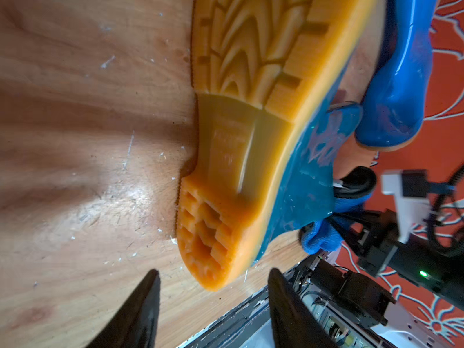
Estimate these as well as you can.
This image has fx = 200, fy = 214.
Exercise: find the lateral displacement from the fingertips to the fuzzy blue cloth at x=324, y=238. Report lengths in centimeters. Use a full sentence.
The sideways correction needed to align the end effector with the fuzzy blue cloth at x=324, y=238 is 20.7 cm to the right.

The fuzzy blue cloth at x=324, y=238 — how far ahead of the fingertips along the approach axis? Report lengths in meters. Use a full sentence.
Measured along the approach axis, the fingertips are short of the fuzzy blue cloth at x=324, y=238 by 0.204 m.

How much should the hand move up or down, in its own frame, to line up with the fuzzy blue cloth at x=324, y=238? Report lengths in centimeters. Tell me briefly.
It's 18.2 cm down.

